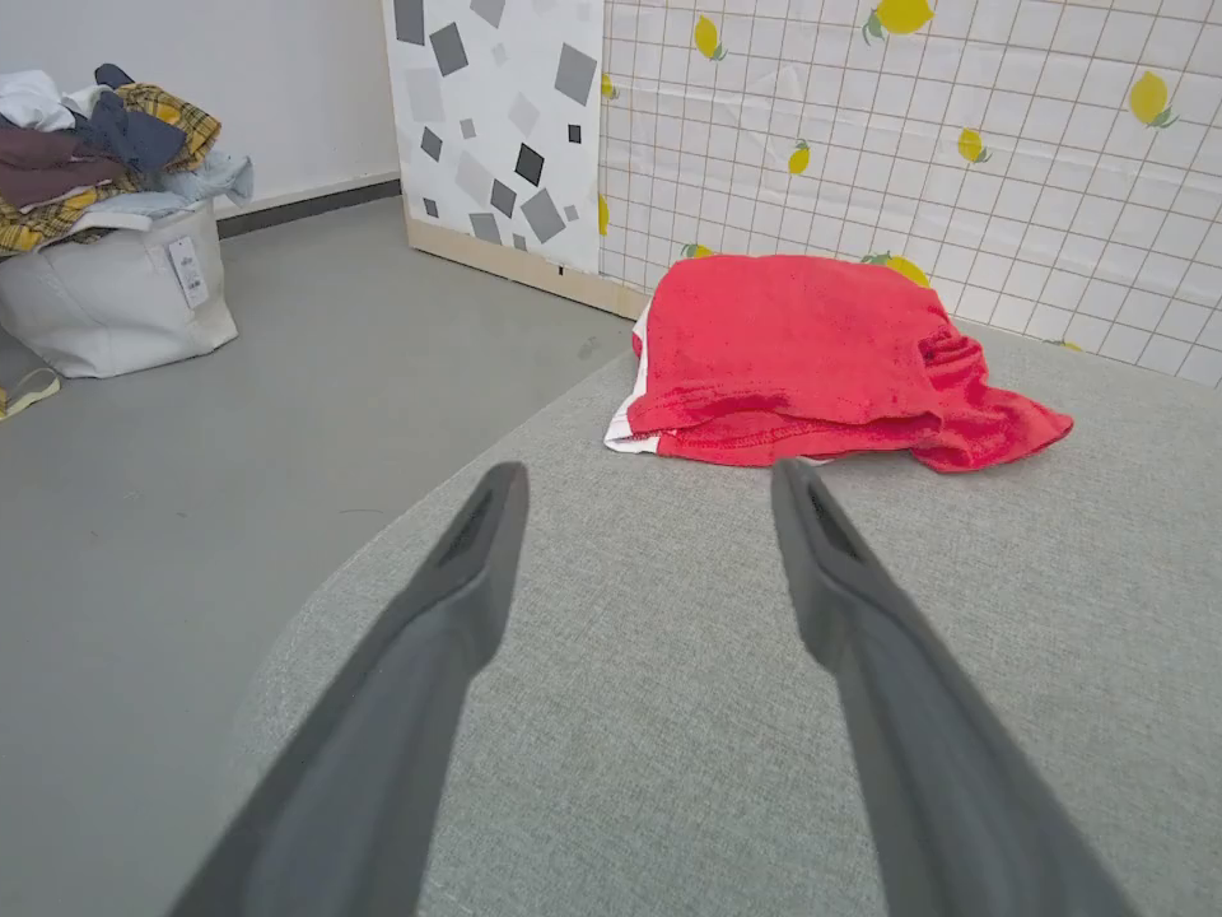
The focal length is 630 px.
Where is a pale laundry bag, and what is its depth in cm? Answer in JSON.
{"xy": [110, 292], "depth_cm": 93.4}
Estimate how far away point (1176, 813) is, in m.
0.18
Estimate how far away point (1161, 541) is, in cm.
26.8
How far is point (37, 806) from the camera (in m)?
0.51
